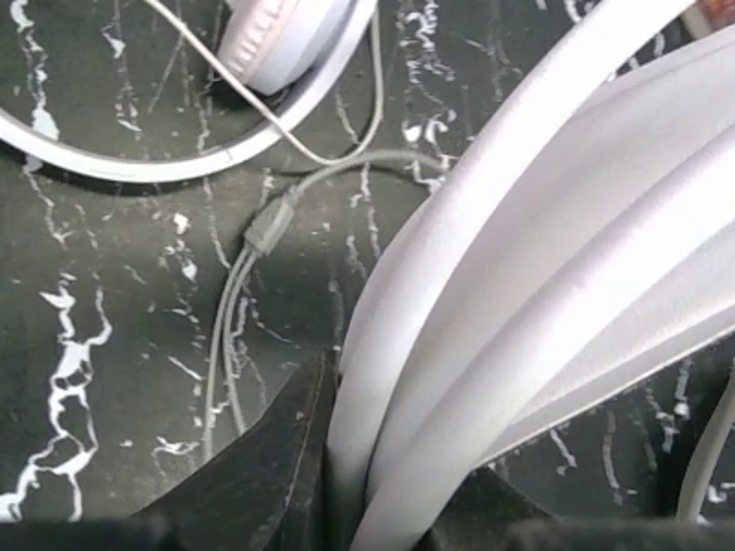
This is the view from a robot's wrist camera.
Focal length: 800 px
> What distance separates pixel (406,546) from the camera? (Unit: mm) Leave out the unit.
83
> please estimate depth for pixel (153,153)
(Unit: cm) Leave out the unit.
36.0
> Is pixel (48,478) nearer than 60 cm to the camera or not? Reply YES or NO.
YES.
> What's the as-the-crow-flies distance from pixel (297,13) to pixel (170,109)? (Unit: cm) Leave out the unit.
8.5
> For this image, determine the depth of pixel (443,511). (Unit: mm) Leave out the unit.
82
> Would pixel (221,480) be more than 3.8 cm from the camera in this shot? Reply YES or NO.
YES.
